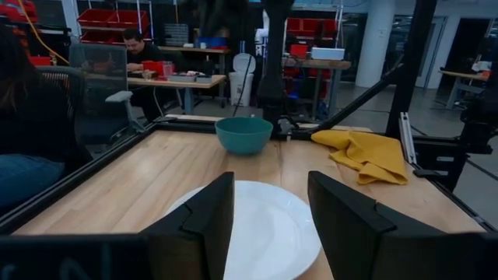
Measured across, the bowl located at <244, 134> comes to 135 mm.
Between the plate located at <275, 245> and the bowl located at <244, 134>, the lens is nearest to the plate.
